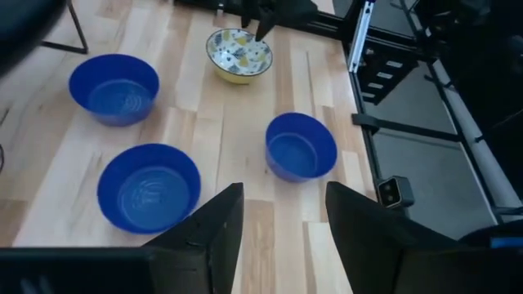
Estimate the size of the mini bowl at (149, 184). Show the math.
Physical span ≈ 11.4 cm
Edge pixels: (149, 144), (149, 233)
Apparent span = 233 - 144 = 89 px
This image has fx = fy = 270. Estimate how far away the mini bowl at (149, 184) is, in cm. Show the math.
Depth = focal length * physical span / apparent span = 270 * 11.4 / 89 = 34.6 cm
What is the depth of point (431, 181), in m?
1.76
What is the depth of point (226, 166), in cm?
41.9
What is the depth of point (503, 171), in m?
1.92
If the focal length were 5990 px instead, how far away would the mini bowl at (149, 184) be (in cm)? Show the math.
Depth = focal length * physical span / apparent span = 5990 * 11.4 / 89 = 767.3 cm
